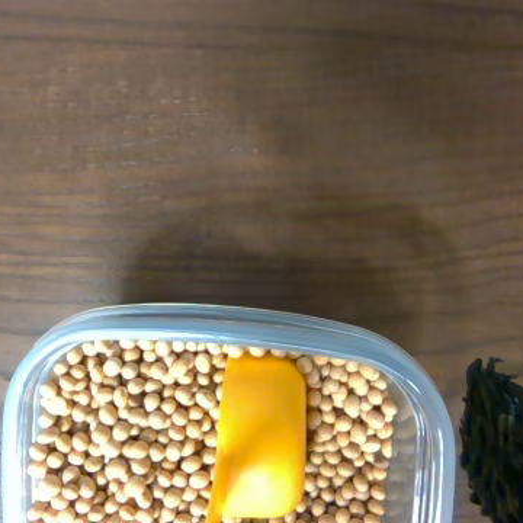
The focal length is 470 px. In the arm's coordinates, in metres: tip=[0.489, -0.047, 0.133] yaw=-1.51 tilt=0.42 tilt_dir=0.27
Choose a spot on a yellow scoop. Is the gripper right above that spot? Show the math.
Yellow scoop: pixel (256, 491)
Where the gripper would land: (233, 349)
Error right in the picture ≈ 0.009 m
Error up in the picture ≈ -0.046 m
Picture right, in the arm's axes = (cos(yaw), sin(yaw)) = (cos(-1.51), sin(-1.51)) = (0.061, -0.998)
Picture up, in the arm's axes = (-sin(yaw), cos(yaw)) = (0.998, 0.061)
Move = error right × picture right + error up × picture up = 0.009 × (0.061, -0.998) + (-0.046) × (0.998, 0.061) = (-0.045, -0.012) m
Goal = tip + move = (0.489, -0.047) + (-0.045, -0.012) = (0.444, -0.059) m
Distance to move = √((-0.045)² + (-0.012)²) = 0.047 m
Lined up (within 0.02 m)? 0.047 ≥ 0.02, so no
